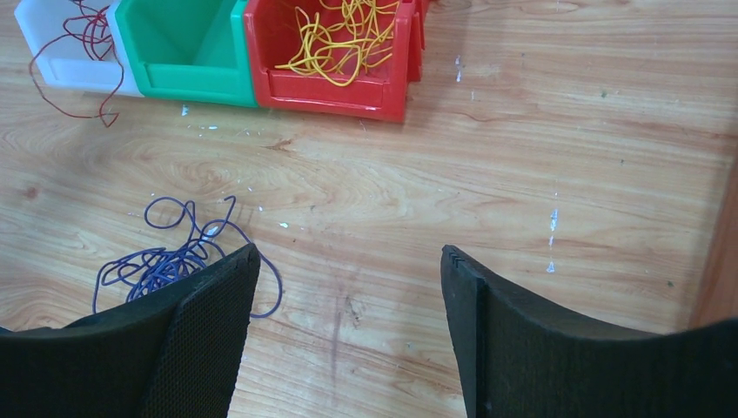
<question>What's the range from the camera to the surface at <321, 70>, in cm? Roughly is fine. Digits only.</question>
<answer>27</answer>
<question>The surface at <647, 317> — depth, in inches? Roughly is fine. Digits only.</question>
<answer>8</answer>
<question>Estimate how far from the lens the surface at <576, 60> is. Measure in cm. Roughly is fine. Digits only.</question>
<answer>28</answer>
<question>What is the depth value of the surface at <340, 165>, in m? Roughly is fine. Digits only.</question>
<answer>0.30</answer>
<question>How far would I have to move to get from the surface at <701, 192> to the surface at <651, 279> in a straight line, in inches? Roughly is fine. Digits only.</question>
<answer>3</answer>
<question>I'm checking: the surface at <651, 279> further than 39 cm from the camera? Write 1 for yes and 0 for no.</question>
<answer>0</answer>
